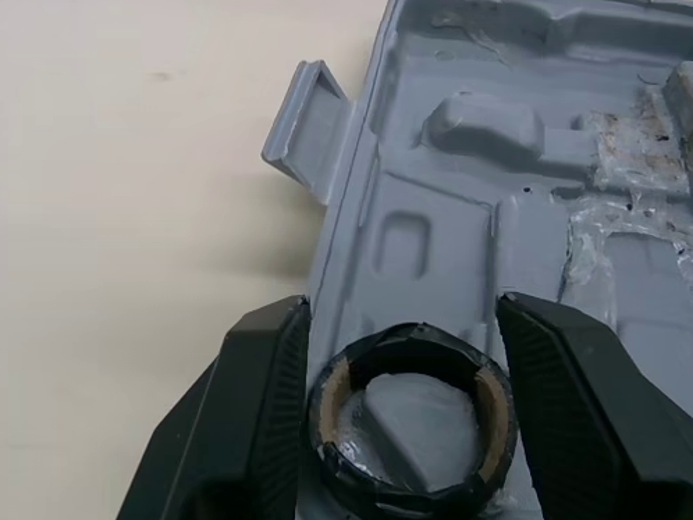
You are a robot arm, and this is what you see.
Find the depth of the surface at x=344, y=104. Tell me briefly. Around 154 mm.
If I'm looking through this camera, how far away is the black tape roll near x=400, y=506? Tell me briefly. Looks like 99 mm.
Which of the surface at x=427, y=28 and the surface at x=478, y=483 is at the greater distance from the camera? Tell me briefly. The surface at x=427, y=28, I'd say.
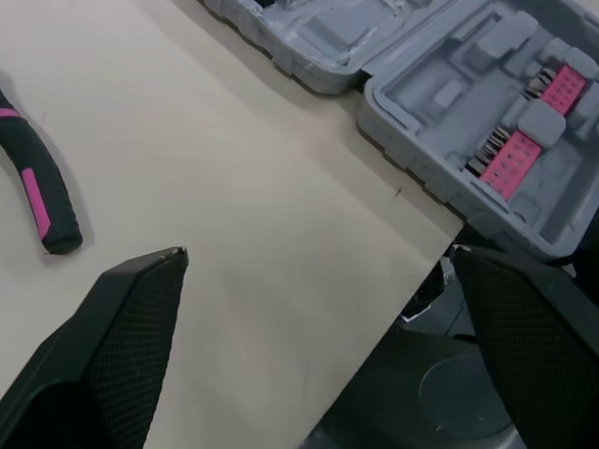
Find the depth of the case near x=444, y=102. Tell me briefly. Around 208 mm.
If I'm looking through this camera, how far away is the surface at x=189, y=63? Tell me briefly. Looks like 196 mm.
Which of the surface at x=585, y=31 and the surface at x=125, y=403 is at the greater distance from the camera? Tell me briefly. The surface at x=585, y=31, I'd say.
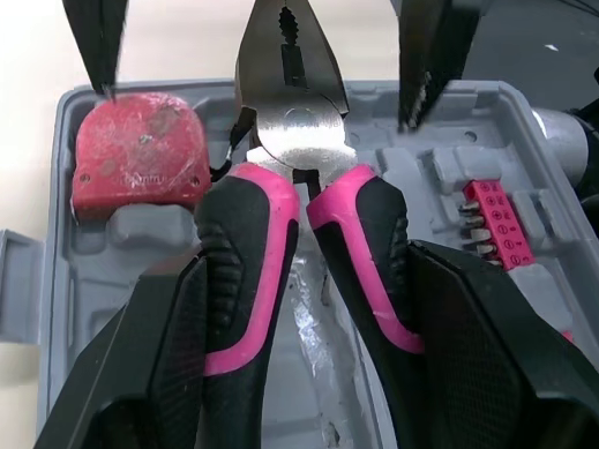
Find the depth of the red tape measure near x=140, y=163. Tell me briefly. Around 193 mm.
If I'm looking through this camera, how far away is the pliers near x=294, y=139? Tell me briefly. Looks like 104 mm.
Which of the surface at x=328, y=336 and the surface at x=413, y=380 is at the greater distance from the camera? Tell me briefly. The surface at x=328, y=336, I'd say.
